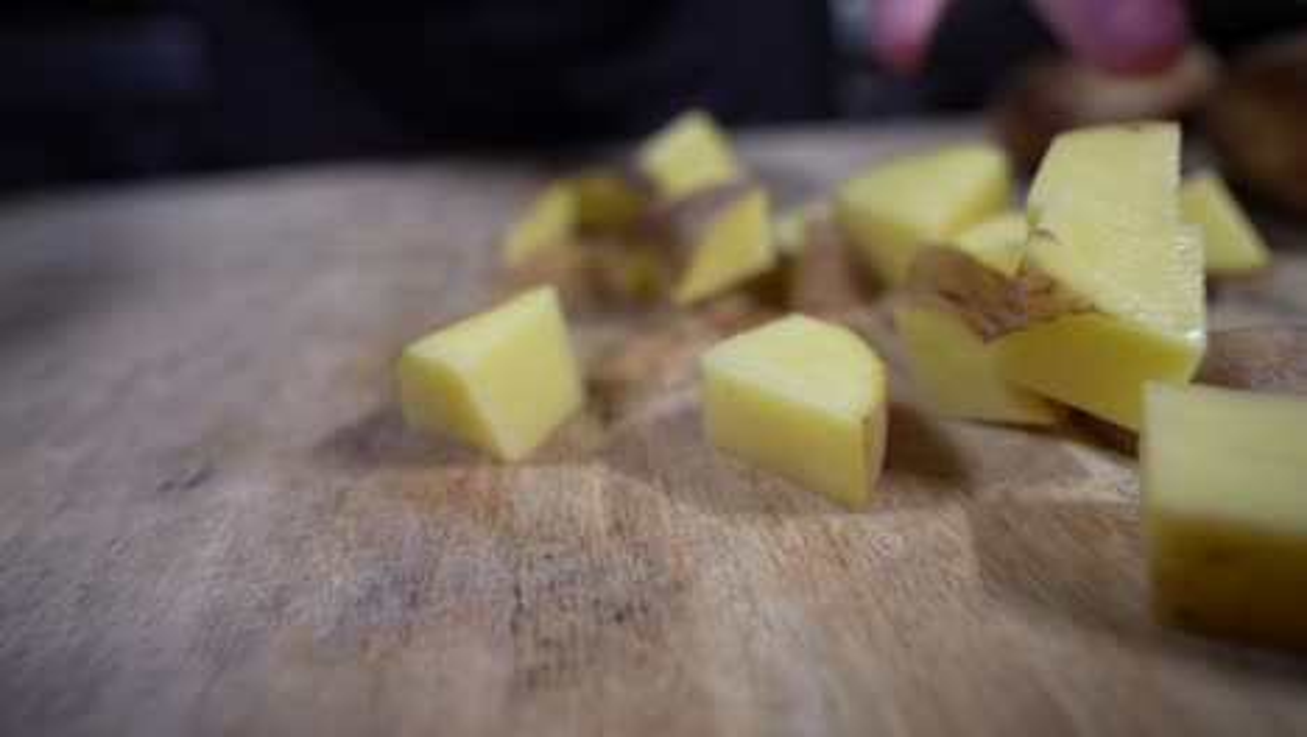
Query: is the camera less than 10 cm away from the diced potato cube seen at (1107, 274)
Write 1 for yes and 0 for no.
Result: 0
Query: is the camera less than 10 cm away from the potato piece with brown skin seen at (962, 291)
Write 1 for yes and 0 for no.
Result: 0
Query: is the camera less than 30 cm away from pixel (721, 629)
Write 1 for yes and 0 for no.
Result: 1
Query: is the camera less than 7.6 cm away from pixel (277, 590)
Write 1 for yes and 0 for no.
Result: 0
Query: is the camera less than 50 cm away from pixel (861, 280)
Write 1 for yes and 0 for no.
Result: 1
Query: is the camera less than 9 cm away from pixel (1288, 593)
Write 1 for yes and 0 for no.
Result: 0
